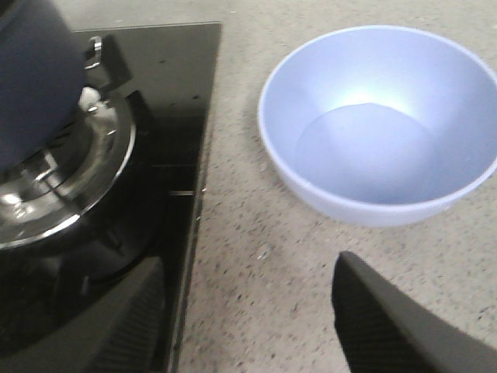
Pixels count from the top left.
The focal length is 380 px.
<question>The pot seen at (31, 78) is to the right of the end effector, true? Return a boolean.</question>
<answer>false</answer>
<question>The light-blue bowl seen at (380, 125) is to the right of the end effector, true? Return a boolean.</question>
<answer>true</answer>
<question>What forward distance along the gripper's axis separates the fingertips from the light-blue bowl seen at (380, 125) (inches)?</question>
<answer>Roughly 7.9 inches ahead of the tips.</answer>
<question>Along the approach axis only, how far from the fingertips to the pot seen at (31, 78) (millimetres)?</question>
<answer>Estimated 135 millimetres.</answer>
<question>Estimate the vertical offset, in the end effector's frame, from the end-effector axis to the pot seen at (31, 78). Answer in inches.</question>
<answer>You'd move 1.8 inches up.</answer>
